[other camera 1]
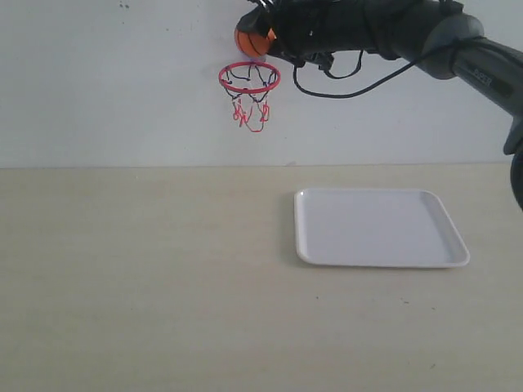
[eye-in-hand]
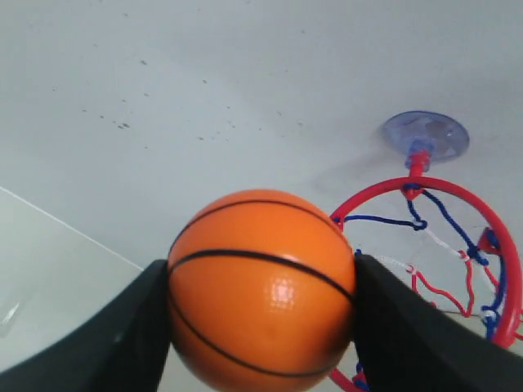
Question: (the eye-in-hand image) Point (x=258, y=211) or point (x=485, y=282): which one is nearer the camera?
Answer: point (x=258, y=211)

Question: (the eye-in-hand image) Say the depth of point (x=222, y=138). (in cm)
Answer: 28.6

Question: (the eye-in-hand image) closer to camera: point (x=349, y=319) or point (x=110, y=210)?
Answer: point (x=349, y=319)

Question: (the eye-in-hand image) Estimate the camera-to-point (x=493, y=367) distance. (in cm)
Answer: 6.5

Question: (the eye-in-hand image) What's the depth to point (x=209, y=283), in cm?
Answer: 9.7

